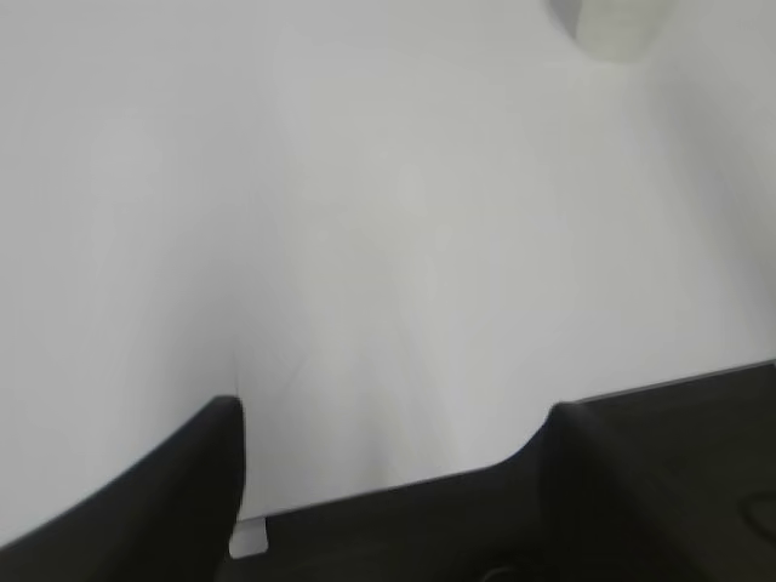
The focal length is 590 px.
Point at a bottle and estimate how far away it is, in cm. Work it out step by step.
Position in the image: (615, 29)
Endpoints: (576, 31), (657, 31)
Apparent size = 657 − 576 = 81 px
Physical size ≈ 6.1 cm
Distance = focal length × physical size / apparent size = 590 × 6.1 / 81 = 44.4 cm
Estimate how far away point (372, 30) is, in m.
0.447
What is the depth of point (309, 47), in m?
0.441
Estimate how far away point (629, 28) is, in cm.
44.9
